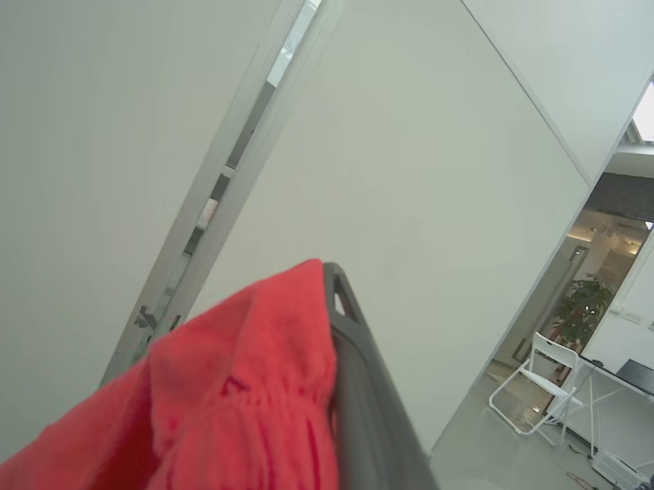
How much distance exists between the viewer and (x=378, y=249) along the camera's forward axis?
2.334ft

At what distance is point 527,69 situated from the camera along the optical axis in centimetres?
72.0

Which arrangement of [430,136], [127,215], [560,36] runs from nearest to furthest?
1. [127,215]
2. [430,136]
3. [560,36]

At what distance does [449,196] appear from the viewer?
744 millimetres

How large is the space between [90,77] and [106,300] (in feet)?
1.054

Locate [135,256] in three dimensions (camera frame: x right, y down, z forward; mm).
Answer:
(-298, 18, 503)

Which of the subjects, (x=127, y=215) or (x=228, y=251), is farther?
(x=228, y=251)

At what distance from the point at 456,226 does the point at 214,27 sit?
0.625 meters

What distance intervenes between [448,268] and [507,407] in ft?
8.725

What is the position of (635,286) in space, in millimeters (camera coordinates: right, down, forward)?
(2662, 362, 2919)

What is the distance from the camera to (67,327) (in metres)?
0.484

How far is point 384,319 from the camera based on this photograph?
0.792m

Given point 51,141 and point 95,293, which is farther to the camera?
point 95,293

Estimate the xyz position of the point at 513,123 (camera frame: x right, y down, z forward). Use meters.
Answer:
(0.416, -0.272, 0.759)

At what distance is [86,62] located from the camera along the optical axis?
387 millimetres

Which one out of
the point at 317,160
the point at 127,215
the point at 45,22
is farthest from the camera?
the point at 317,160

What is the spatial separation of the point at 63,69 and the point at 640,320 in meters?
3.887

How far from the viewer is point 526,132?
78.8 cm

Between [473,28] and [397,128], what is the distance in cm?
23.7

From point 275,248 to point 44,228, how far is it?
0.343 metres

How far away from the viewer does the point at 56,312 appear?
1.545 feet

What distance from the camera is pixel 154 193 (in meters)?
0.483

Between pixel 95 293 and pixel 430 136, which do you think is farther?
pixel 430 136
